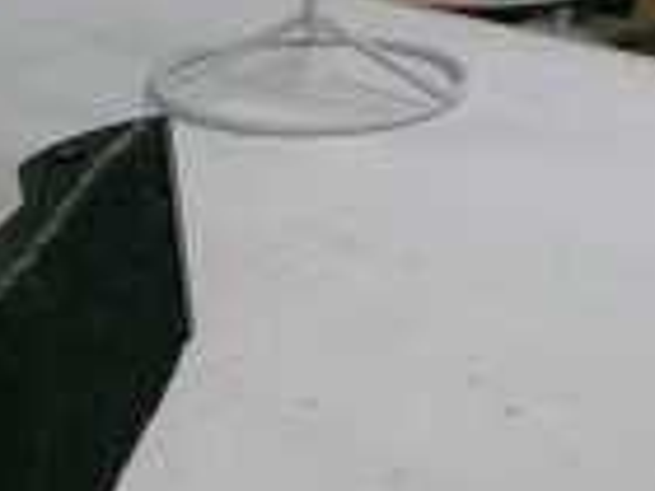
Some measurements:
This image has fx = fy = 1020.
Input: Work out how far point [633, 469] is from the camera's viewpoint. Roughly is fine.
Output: 21 cm
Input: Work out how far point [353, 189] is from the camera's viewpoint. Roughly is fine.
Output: 34 cm
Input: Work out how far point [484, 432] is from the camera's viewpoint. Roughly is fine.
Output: 22 cm
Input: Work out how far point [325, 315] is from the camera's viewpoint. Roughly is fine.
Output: 27 cm
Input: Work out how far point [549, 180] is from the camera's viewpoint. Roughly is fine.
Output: 35 cm
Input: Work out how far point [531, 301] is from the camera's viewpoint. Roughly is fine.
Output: 27 cm
